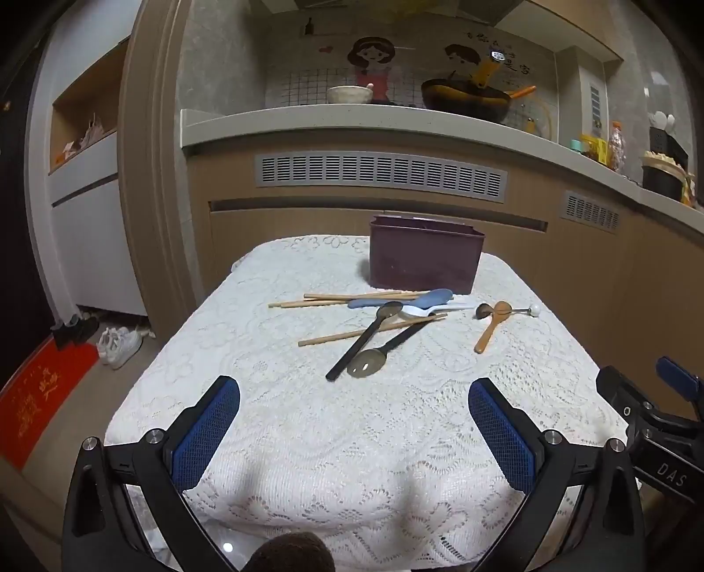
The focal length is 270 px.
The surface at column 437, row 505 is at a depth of 150 mm.
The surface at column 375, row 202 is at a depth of 595 mm.
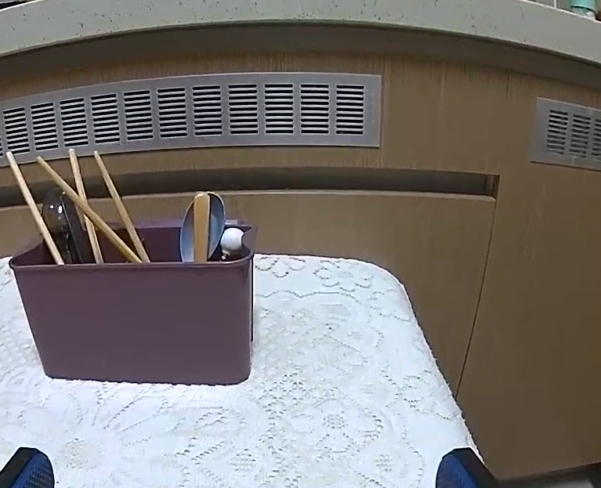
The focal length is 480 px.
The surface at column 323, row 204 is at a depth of 551 mm.
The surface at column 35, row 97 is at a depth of 474 mm.
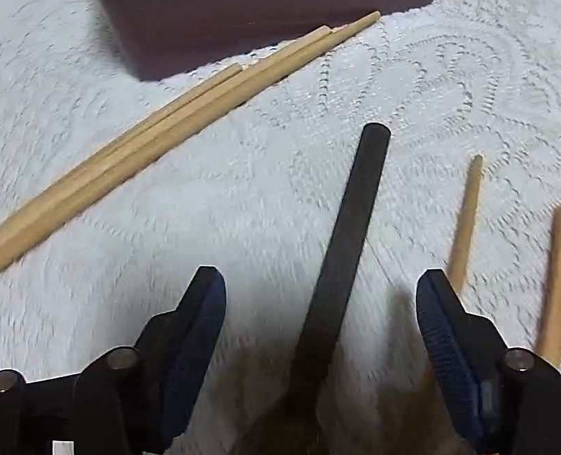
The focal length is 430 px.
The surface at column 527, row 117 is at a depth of 170 mm.
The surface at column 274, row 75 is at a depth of 188 mm.
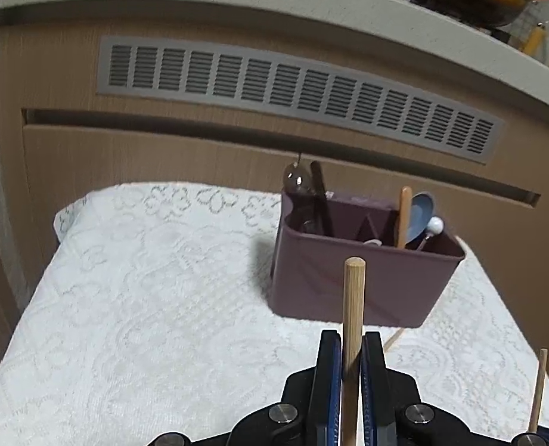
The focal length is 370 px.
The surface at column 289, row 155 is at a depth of 515 mm.
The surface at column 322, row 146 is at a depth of 513 mm.
